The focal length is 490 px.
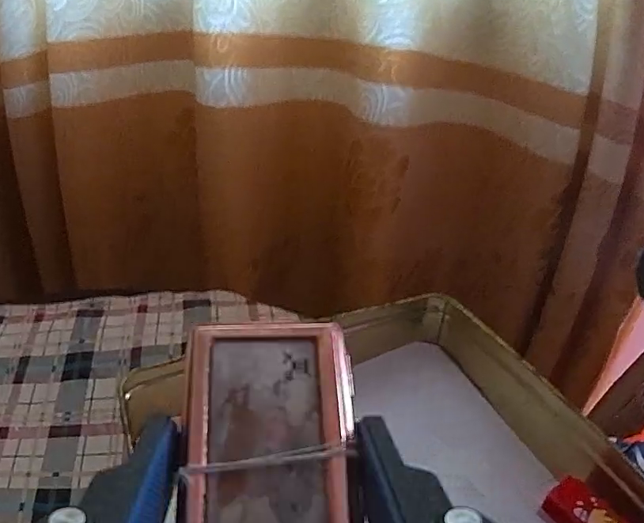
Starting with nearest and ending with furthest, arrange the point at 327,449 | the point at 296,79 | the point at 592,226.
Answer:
the point at 327,449
the point at 592,226
the point at 296,79

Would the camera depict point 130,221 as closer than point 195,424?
No

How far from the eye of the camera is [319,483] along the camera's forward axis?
0.10 metres

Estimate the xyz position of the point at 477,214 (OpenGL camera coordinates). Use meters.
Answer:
(0.164, 0.051, -0.490)

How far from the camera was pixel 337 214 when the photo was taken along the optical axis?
0.47m

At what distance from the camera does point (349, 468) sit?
10.4 cm

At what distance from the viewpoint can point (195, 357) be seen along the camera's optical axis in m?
0.12

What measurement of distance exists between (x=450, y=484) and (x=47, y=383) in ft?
0.83

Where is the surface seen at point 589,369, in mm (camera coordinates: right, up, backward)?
(281, -103, -441)

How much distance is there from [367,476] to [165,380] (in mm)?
163

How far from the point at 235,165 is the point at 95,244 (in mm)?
187

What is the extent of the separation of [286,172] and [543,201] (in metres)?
0.25

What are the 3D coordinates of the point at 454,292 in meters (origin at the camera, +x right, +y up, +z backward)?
(0.151, -0.033, -0.538)

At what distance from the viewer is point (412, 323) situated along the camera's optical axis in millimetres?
297

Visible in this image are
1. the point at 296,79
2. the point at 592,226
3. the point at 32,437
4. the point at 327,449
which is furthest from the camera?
the point at 296,79

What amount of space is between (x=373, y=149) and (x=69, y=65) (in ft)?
0.97

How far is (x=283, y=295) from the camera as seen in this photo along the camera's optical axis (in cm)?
53.1

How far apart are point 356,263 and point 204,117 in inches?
7.68

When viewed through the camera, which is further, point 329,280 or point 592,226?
point 329,280

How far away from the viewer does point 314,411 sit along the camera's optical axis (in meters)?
0.11

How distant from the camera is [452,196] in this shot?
0.48m

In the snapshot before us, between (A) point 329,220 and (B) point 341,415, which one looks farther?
(A) point 329,220

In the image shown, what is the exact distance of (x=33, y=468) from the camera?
216mm
